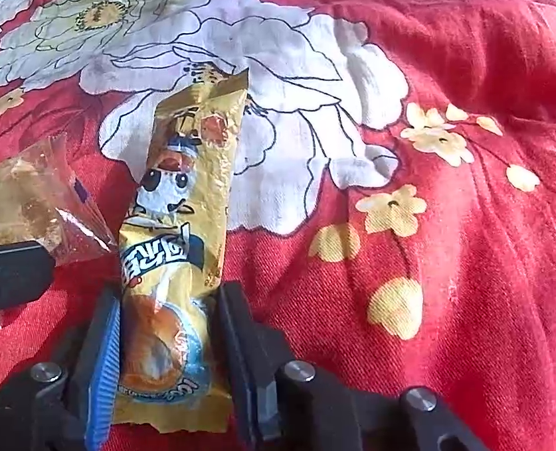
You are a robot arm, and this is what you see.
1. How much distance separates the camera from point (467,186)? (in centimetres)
13.7cm
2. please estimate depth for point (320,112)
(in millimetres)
159mm
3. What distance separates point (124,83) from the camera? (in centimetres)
16.0cm
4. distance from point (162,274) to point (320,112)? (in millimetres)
93mm
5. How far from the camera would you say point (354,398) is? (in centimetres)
8.1cm
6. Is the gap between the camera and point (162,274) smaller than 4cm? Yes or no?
no
